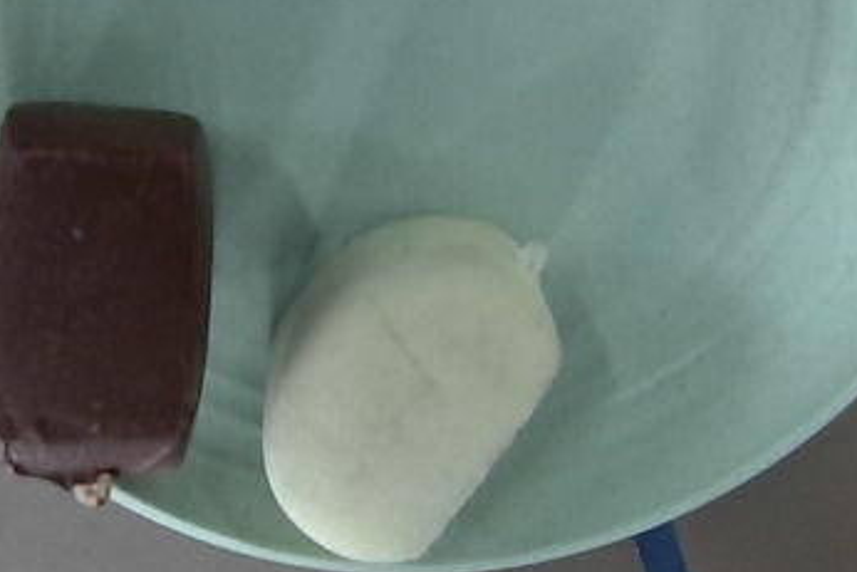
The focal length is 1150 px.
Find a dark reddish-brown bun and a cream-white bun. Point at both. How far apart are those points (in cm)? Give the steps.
Dark reddish-brown bun: pixel (95, 293), depth: about 18.2 cm
Cream-white bun: pixel (409, 387), depth: about 19.8 cm
Gap across the image: about 5.3 cm
Depth gap = 19.8 - 18.2 = 1.6 cm
Straight-line distance = sqrt(gap across the image^2 + depth gap^2) = sqrt(5.3^2 + 1.6^2) = 5.5 cm
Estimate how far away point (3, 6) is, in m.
0.197
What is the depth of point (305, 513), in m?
0.211
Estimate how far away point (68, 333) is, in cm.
18.2
